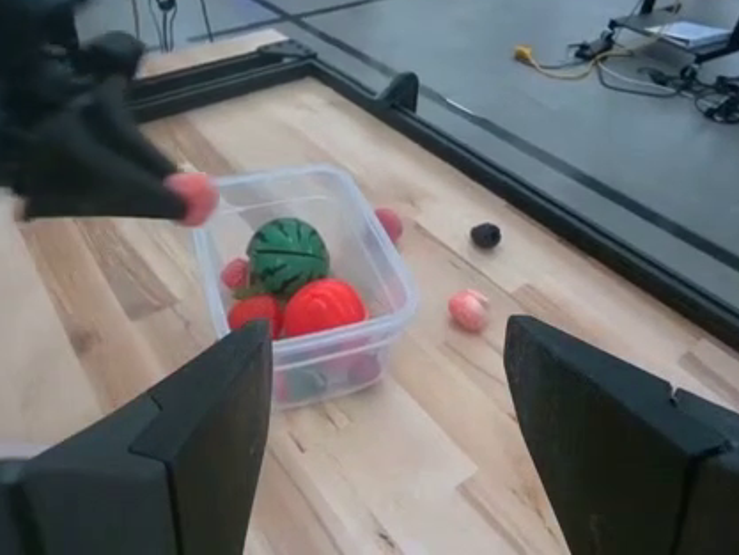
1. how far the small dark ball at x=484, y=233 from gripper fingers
41.7 cm
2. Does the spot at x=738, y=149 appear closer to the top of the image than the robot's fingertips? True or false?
True
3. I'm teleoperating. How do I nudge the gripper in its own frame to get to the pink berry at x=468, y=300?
Right by 8.9 cm, down by 13.9 cm, forward by 29.0 cm
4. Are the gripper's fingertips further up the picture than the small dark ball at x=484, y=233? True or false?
False
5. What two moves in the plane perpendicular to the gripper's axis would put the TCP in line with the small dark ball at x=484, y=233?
Right by 12.1 cm, down by 11.9 cm
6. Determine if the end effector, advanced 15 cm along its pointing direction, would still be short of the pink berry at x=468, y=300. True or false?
True
